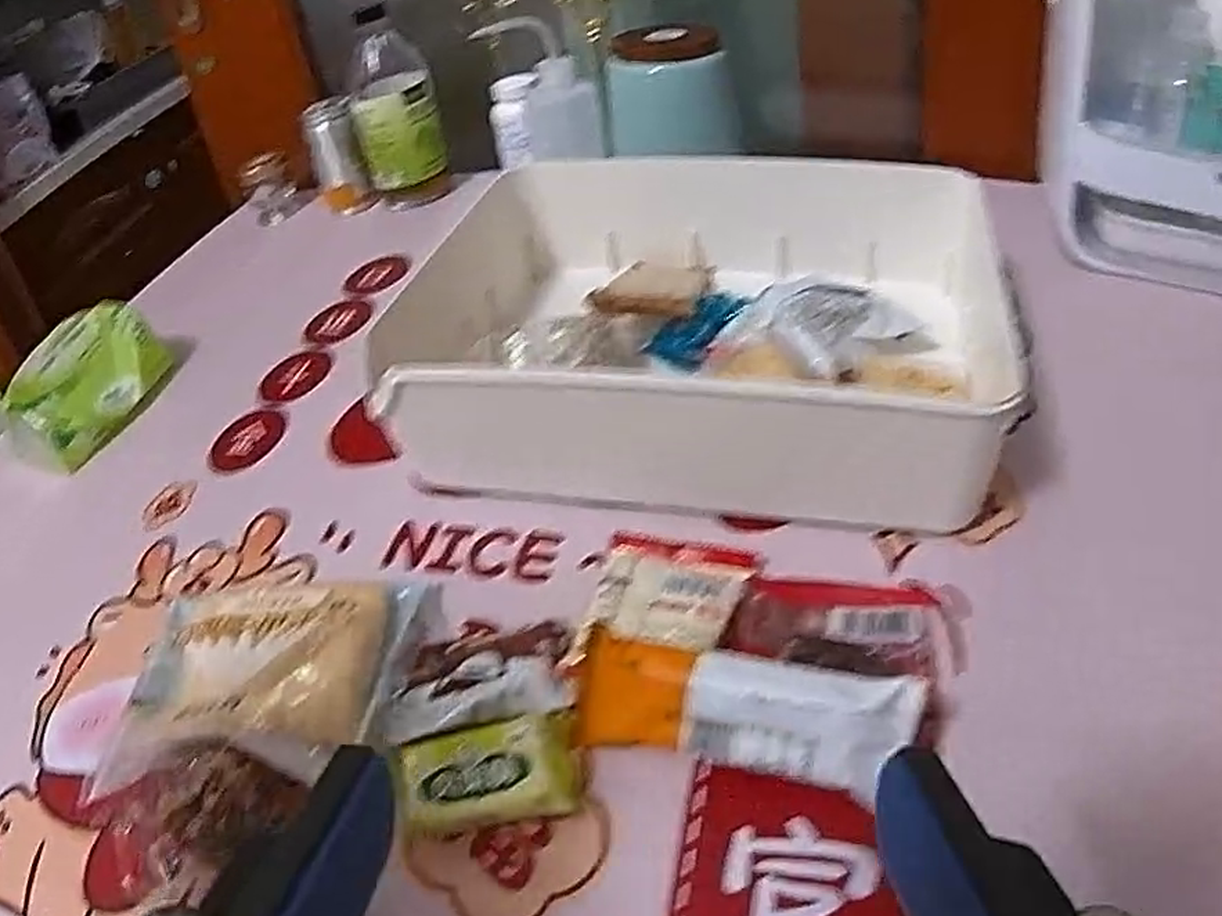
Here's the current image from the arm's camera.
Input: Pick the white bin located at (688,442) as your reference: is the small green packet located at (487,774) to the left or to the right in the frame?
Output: left
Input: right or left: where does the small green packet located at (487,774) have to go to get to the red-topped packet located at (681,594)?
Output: right
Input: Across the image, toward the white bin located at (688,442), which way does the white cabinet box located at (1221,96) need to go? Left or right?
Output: left
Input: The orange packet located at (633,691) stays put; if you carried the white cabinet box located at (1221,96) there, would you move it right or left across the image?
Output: left
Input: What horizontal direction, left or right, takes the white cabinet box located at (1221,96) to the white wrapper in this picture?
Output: left
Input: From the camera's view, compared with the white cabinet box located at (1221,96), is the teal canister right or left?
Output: left
